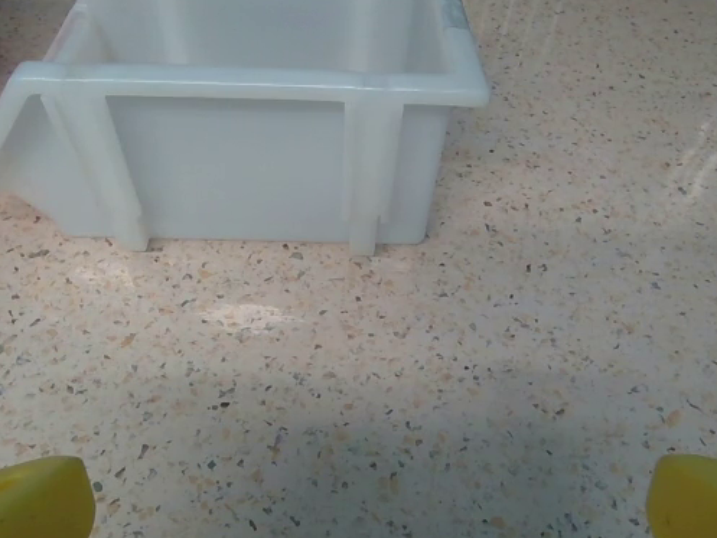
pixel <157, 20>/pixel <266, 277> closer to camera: pixel <266, 277>
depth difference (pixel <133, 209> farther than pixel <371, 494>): 3.8 centimetres
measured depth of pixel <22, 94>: 16.7 centimetres
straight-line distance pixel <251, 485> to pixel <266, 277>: 8.1 centimetres
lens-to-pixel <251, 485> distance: 16.8 centimetres
